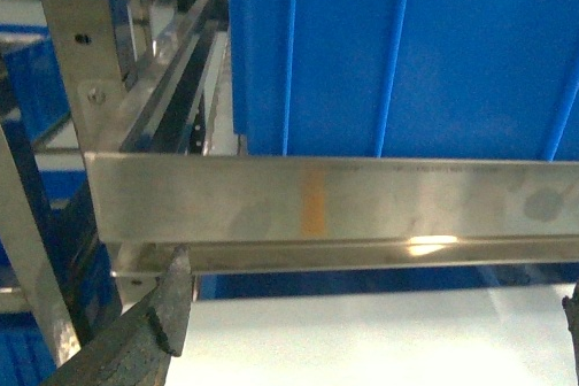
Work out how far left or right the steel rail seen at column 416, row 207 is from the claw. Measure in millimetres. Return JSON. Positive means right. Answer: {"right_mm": 54}
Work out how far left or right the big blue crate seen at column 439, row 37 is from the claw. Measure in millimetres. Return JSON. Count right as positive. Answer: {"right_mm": 59}
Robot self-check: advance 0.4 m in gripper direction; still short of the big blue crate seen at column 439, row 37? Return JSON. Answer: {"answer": false}
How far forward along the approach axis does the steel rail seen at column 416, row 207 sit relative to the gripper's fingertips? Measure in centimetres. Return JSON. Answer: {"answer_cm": 21.5}
